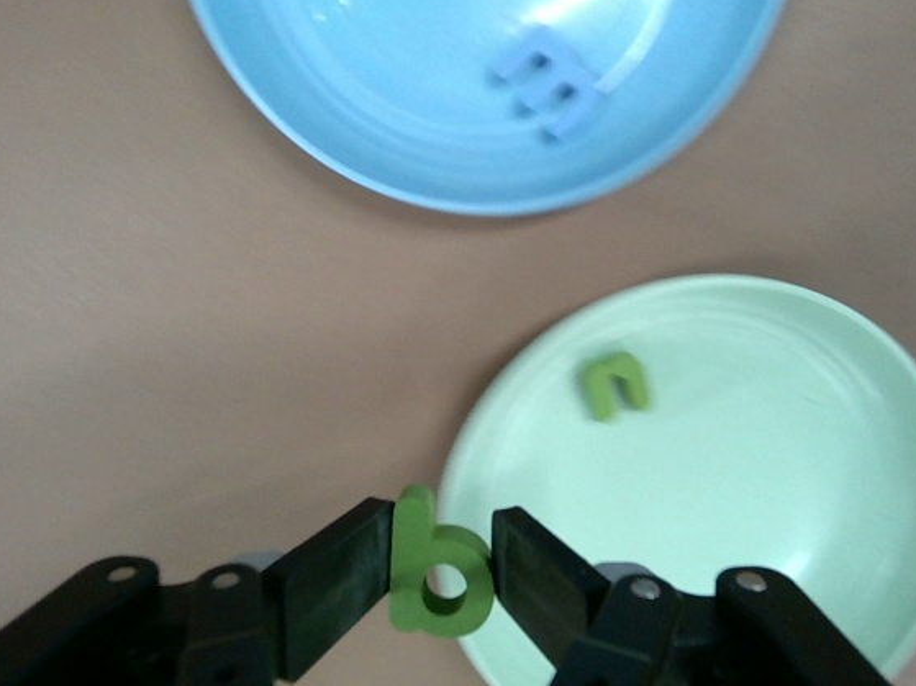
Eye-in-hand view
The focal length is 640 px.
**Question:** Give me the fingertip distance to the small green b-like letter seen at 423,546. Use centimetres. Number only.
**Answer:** 2.5

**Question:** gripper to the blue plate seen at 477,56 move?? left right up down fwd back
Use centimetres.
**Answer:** right by 0.7, up by 14.4 and forward by 7.6

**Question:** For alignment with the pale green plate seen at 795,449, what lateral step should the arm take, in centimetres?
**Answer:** right by 13.7

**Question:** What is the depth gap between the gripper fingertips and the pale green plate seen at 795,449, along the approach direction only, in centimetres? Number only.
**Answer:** 9.3

